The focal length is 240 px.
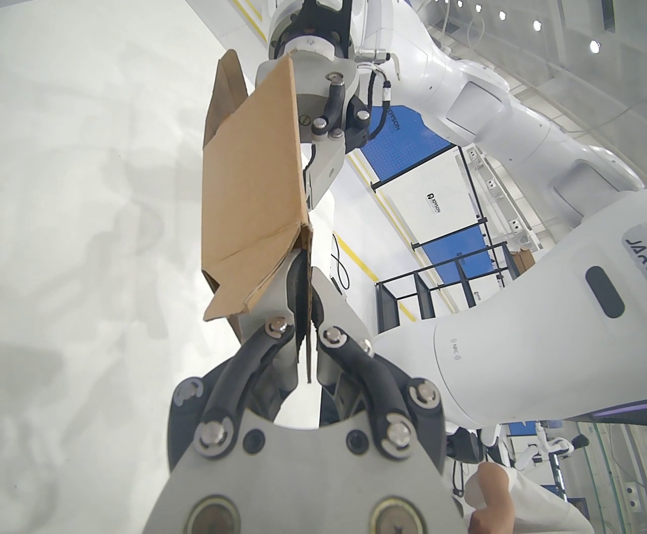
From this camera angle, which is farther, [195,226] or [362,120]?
[195,226]

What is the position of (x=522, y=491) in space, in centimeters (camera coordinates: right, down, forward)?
(61.3, 62.9, 60.8)

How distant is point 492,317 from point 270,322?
0.468 m

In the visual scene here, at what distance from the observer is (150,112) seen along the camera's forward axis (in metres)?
0.305

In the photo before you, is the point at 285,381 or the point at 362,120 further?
the point at 362,120

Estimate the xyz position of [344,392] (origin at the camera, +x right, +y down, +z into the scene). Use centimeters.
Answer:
(1.2, 4.0, 8.0)

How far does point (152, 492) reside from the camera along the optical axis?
0.187m

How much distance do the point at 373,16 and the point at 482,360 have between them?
49.1 centimetres

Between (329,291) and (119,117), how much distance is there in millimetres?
340

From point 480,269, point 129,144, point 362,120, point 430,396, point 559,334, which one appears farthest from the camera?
point 480,269

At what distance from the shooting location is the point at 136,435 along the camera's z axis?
194 mm

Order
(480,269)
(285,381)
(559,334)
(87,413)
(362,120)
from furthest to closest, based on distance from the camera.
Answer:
(480,269) → (559,334) → (87,413) → (362,120) → (285,381)

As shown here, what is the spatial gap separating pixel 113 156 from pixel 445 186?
3.775m

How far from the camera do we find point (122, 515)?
0.165 meters

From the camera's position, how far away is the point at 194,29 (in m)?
0.427

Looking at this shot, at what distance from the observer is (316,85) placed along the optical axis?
15.2 cm

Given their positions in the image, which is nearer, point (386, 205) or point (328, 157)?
point (328, 157)

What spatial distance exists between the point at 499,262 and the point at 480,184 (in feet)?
4.881

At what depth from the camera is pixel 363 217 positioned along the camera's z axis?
278.8 centimetres

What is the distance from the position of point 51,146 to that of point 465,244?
4.331 meters

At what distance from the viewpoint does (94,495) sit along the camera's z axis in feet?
0.513

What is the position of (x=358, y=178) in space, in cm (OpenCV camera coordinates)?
(64.9, -121.9, 314.8)

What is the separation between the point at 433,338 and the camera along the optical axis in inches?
19.06
